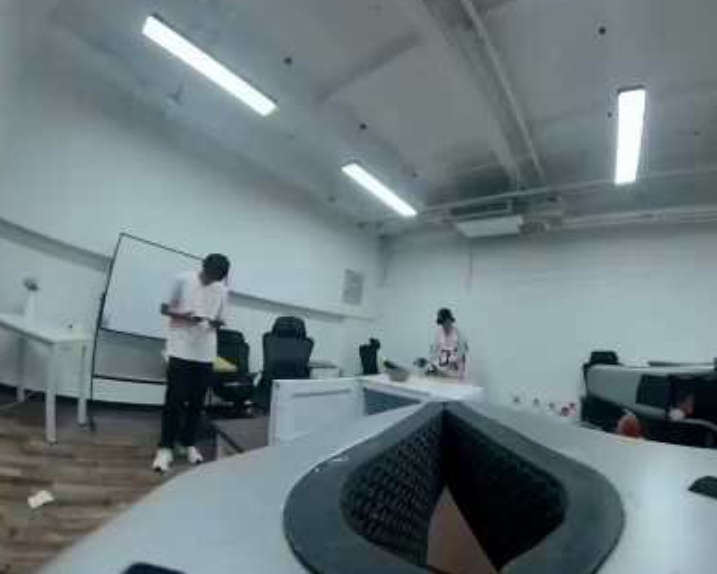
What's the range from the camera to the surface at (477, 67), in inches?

The camera is 79.3 in from the surface at (477, 67).

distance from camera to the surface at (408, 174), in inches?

Somewhere near 155.3 in.

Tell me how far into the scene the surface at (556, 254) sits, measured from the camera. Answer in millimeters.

Approximately 3344 mm.

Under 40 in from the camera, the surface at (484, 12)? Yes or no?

No

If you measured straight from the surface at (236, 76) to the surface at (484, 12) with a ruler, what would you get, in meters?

The distance is about 2.042 m.

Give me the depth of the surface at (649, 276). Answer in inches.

Somewhere near 93.3 in.

